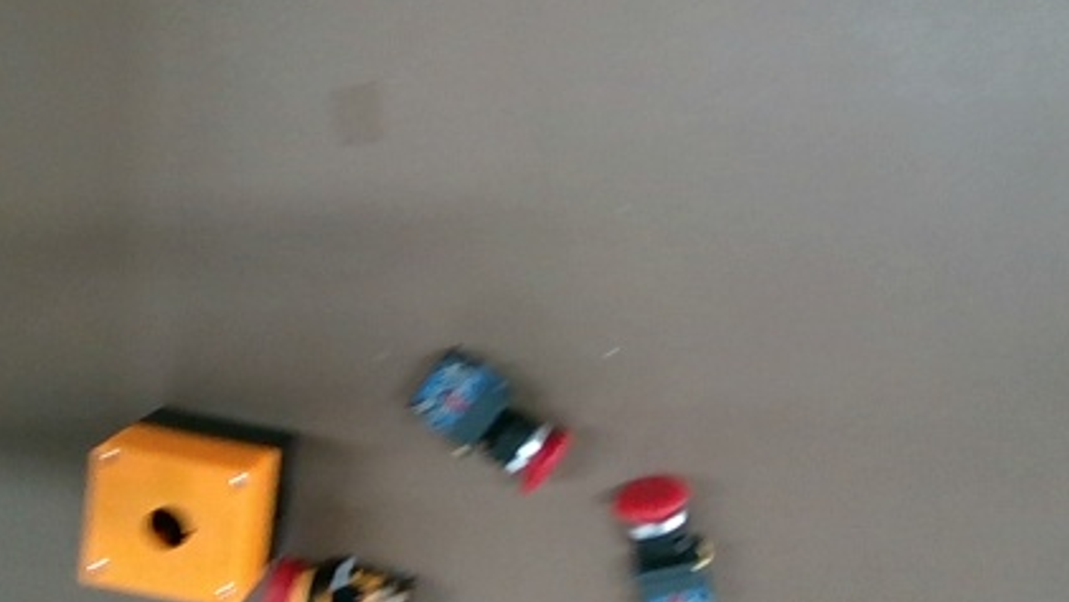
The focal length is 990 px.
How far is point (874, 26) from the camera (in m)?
0.477
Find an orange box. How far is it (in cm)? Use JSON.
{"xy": [181, 514], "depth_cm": 47.8}
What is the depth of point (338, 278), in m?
0.511
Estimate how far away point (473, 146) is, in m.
0.497
